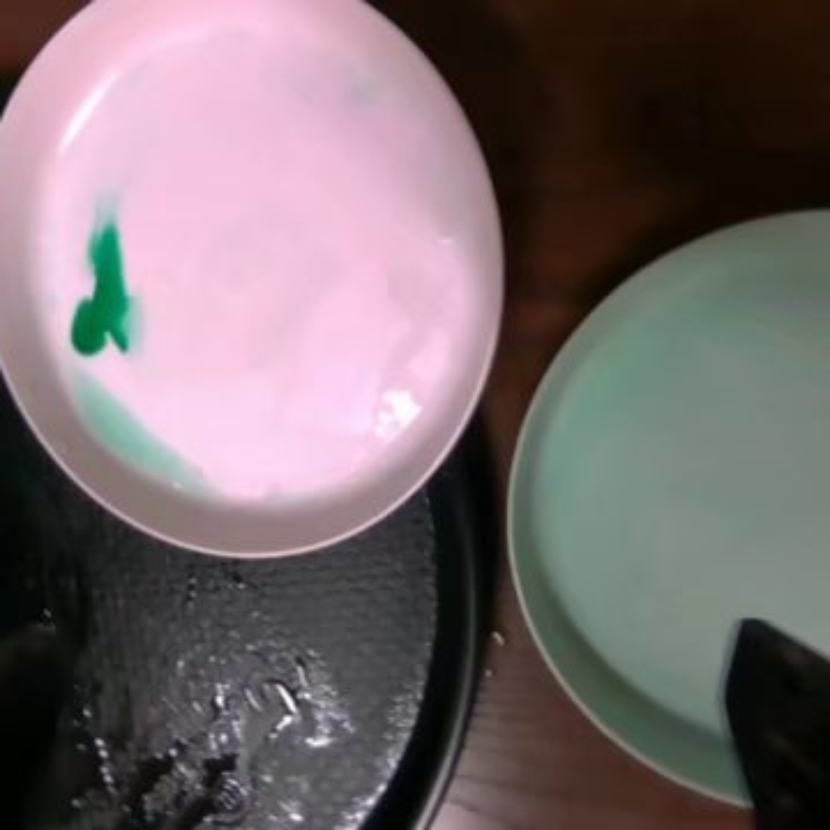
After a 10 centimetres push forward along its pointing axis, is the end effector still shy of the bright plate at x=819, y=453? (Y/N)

Y

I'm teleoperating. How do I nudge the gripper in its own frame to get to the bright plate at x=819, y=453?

It's 14.3 centimetres right, 4.2 centimetres down and 14.6 centimetres forward.

